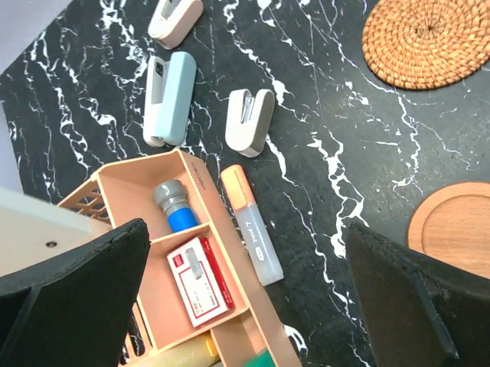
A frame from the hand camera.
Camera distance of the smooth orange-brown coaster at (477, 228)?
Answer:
Around 24 cm
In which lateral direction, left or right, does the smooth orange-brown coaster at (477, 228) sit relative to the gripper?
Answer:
Right
